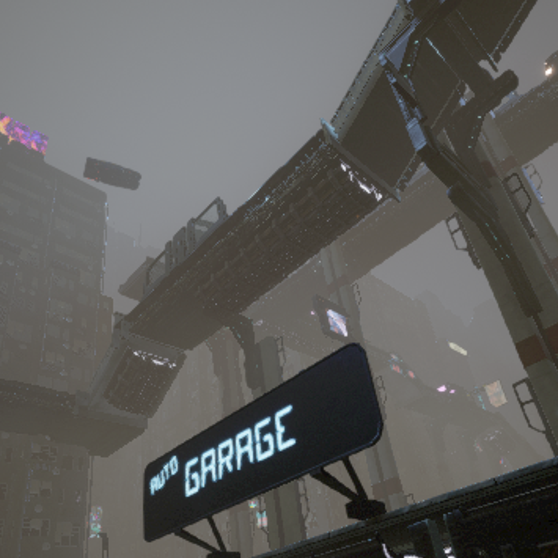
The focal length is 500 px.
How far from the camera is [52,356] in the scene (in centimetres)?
4626

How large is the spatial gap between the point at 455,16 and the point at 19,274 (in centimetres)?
4417

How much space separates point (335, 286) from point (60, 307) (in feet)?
89.0

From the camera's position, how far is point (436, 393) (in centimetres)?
7146

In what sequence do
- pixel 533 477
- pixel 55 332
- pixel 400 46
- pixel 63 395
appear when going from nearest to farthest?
pixel 533 477 < pixel 400 46 < pixel 63 395 < pixel 55 332

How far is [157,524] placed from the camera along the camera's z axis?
11926 mm

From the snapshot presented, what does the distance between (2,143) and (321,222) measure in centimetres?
4788

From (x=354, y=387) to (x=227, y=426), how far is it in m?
3.75

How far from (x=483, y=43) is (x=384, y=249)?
83.0ft

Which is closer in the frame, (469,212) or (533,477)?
(533,477)

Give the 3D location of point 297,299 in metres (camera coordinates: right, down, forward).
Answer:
(2.07, 2.45, 53.00)

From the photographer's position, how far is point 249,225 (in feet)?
89.3

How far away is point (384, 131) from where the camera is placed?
2486 cm

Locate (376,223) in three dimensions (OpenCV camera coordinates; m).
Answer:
(8.84, -4.63, 46.17)

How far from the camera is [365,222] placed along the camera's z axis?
46498 mm

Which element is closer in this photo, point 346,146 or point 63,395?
point 346,146

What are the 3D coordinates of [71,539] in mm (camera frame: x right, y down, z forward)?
(-17149, 21690, 39355)

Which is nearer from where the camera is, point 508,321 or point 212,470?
point 212,470

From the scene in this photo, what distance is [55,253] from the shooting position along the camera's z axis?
55.0 meters

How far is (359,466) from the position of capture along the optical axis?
2702 inches

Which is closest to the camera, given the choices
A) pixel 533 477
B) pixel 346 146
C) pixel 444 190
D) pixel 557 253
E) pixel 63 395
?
pixel 533 477

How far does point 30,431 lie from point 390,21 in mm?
34330

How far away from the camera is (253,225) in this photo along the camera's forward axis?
88.6 ft
